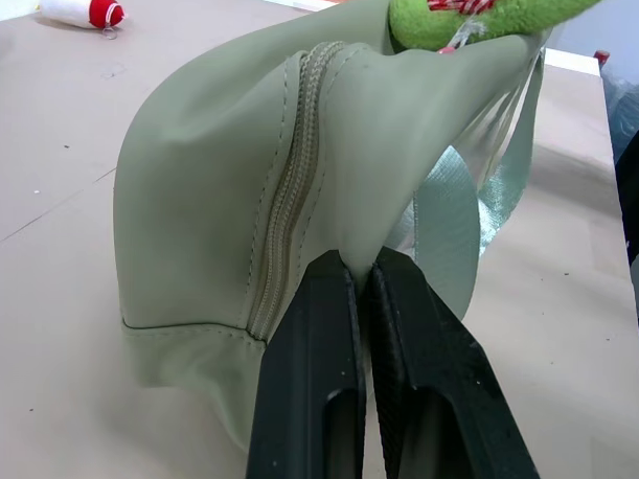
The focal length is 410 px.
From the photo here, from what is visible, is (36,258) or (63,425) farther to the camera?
(36,258)

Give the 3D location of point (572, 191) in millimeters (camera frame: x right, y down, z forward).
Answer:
(222, -42, 356)

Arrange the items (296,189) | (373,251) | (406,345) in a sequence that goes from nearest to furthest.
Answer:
(406,345)
(373,251)
(296,189)

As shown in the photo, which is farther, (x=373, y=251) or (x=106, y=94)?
(x=106, y=94)

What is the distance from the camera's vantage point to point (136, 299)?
0.422 ft

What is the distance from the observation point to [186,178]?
0.362ft

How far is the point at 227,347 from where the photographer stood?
0.135 m

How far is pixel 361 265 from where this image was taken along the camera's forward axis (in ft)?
0.276

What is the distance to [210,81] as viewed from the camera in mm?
115

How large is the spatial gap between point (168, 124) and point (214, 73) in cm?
2.0

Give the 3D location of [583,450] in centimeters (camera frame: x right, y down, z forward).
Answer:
(12.5, 10.0, 19.1)

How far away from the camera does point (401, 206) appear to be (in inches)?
3.32

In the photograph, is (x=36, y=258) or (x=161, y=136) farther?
(x=36, y=258)

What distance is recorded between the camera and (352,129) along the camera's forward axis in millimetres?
92

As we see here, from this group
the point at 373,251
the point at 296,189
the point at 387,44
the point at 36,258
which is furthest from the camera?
the point at 36,258

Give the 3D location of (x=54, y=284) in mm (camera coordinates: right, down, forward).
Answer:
(-153, 26, 234)

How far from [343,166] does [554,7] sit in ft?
0.305

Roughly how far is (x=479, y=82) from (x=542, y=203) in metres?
0.274

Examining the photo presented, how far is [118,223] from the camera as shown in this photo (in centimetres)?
11.9

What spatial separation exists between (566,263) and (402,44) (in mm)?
218

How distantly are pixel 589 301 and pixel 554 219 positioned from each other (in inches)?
3.36

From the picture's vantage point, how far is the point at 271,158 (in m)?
0.106

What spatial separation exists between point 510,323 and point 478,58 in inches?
7.14
